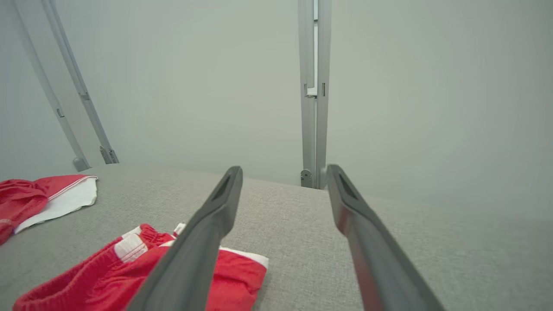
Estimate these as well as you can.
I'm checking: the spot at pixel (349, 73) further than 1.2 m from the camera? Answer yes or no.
no
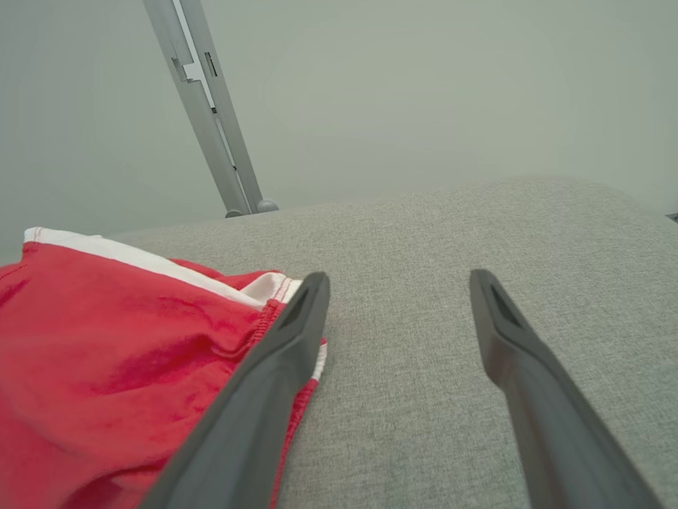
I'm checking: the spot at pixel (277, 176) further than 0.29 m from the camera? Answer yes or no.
yes
